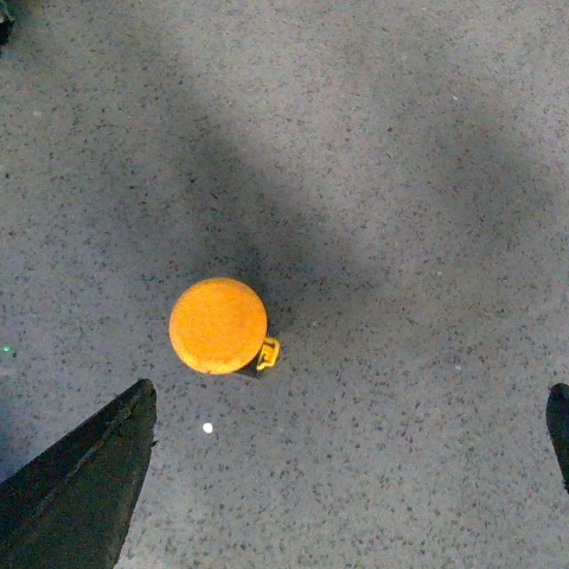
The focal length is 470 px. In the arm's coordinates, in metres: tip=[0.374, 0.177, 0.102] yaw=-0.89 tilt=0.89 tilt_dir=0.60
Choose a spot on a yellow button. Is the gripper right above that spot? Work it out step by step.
Yellow button: at (219, 320)
Where the gripper would land: (295, 438)
Gap right in the image ≈ -0.037 m
Gap up in the image ≈ 0.039 m
Image right, in the arm's axes = (cos(yaw), sin(yaw)) = (cos(-0.89), sin(-0.89)) = (0.629, -0.777)
Image up, in the arm's axes = (-sin(yaw), cos(yaw)) = (0.777, 0.629)
Move = gap right × image right + gap up × image up = -0.037 × (0.629, -0.777) + 0.039 × (0.777, 0.629) = (0.007, 0.053) m
Target = tip + move = (0.374, 0.177) + (0.007, 0.053) = (0.381, 0.230) m
Distance to move = √(0.007² + 0.053²) = 0.053 m
Lined up (within 0.02 m)? 0.053 ≥ 0.02, so no
